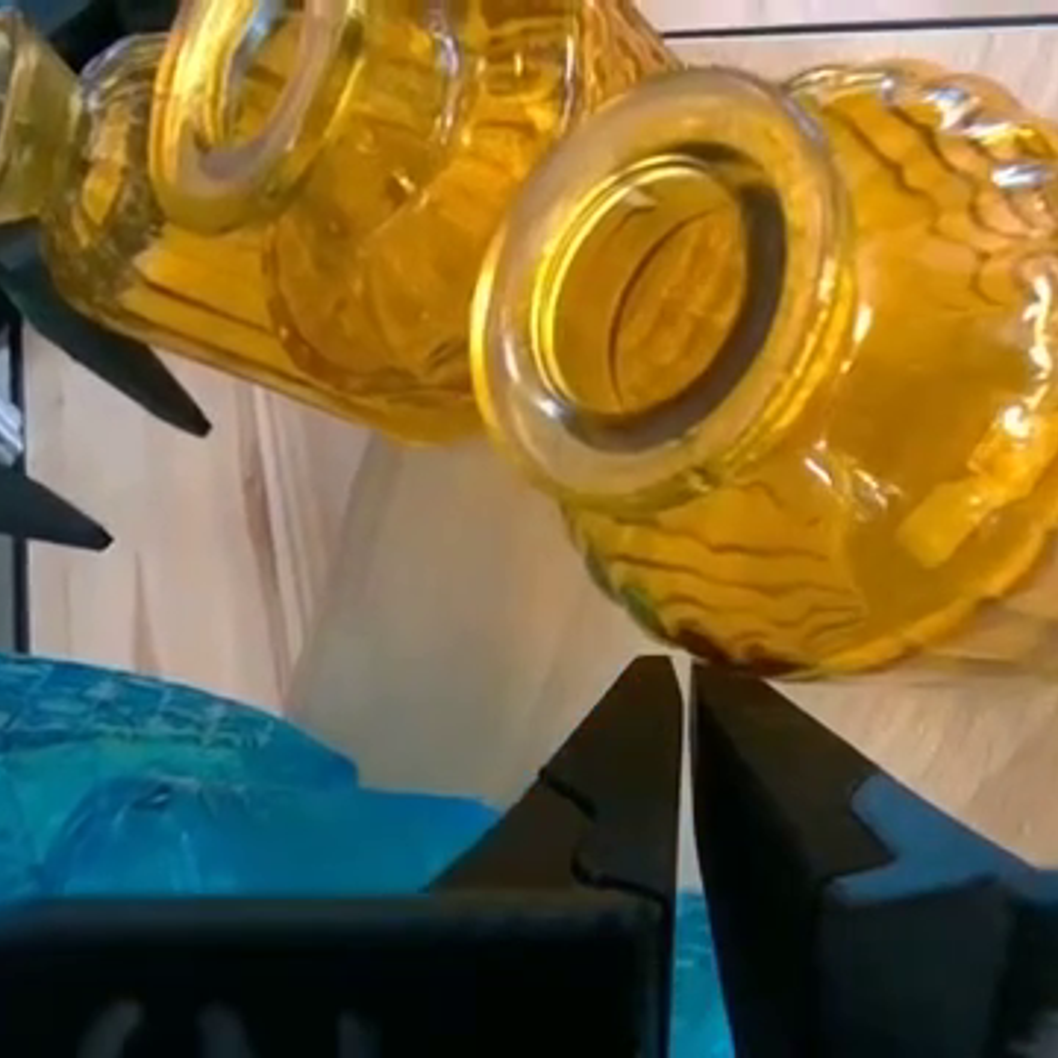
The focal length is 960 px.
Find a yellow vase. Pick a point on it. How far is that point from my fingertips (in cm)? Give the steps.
Where the fingertips would meet: at (681, 690), depth ≈ 10.9 cm
Yellow vase: at (847, 392), depth ≈ 8.3 cm
Forward = object depth − fingertip depth = 8.3 − 10.9 = -2.6 cm
Right of the fingertips ≈ 1.2 cm
Down from the fingertips ≈ -3.0 cm
Straight-line distance = √(forward² + right² + down²) = √((-2.6)² + 1.2² + (-3.0)²) = 4.1 cm
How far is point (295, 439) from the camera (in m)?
0.366
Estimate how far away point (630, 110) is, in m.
0.087
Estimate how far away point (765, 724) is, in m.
0.084
